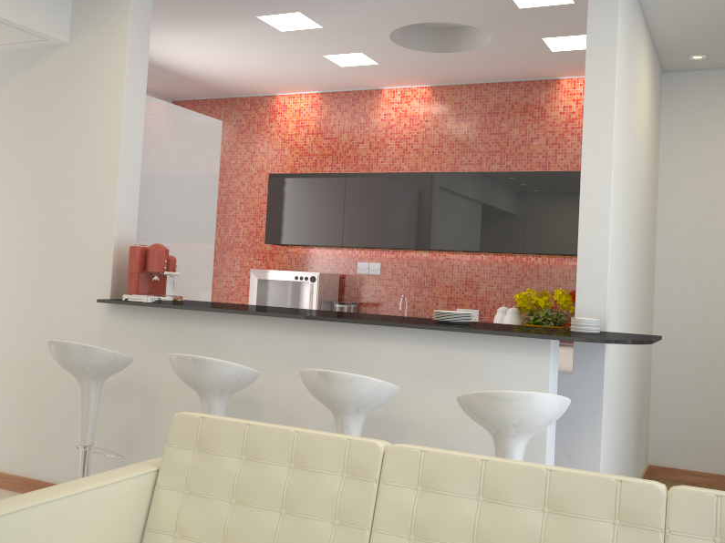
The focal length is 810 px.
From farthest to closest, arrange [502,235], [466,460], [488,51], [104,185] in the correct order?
[502,235] → [488,51] → [104,185] → [466,460]

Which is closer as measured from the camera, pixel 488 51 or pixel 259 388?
pixel 259 388

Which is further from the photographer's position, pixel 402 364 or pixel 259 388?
pixel 259 388

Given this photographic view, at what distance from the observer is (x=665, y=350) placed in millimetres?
6339

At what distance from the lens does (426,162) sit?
7223 mm

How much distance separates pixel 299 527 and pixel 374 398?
109cm

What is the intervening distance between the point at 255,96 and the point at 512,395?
5641 millimetres

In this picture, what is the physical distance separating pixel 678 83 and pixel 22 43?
482 centimetres

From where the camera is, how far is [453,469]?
91.1 inches

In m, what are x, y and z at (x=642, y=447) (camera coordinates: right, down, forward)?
(2.03, 1.28, 5.94)

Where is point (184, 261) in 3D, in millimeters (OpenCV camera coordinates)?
(-1235, -67, 5592)

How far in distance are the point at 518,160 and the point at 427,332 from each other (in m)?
3.40

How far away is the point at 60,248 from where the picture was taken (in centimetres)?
488

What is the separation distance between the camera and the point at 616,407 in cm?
460

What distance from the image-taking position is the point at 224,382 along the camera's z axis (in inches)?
149

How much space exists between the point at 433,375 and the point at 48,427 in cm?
248

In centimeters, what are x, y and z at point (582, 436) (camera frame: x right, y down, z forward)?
(112, 84, 417)

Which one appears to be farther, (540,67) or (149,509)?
(540,67)

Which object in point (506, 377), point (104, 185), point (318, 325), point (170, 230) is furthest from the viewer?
point (170, 230)

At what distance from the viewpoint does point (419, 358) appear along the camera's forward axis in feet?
12.7

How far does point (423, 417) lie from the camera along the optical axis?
386 cm

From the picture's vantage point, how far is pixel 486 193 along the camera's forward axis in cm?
662

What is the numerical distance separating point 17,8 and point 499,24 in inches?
120
